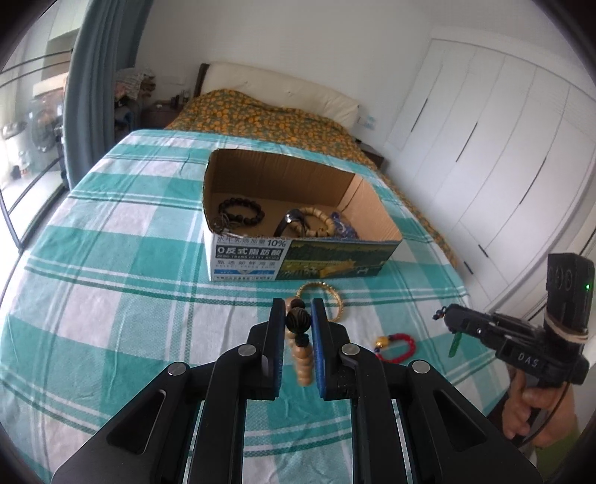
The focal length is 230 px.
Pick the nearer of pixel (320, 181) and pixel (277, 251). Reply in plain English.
I'd say pixel (277, 251).
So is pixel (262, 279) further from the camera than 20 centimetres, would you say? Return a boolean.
true
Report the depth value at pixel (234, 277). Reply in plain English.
Around 28.2 centimetres.
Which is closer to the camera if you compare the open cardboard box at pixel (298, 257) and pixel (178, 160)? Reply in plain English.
Looks like the open cardboard box at pixel (298, 257).
